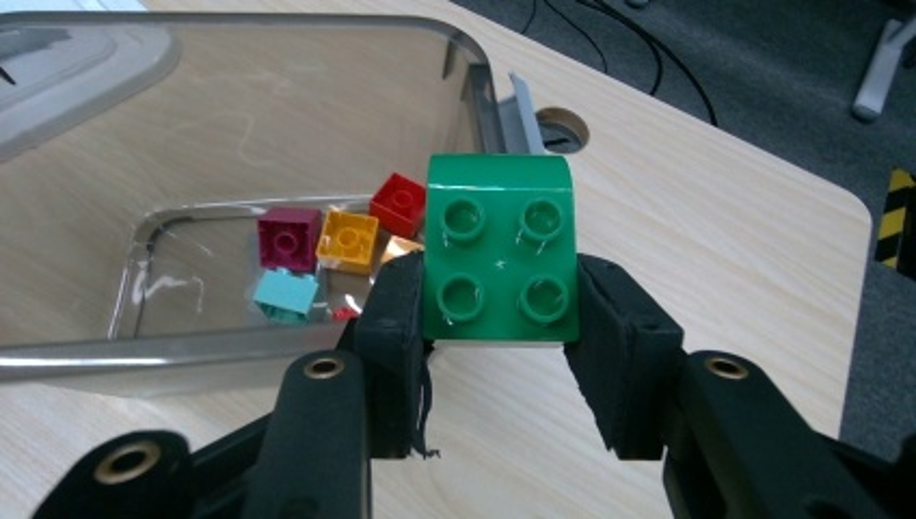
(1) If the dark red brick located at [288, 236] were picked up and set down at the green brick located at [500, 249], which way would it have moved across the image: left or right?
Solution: Right.
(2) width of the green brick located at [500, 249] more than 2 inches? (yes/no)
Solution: No.
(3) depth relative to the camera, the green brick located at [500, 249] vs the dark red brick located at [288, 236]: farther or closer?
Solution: Closer.
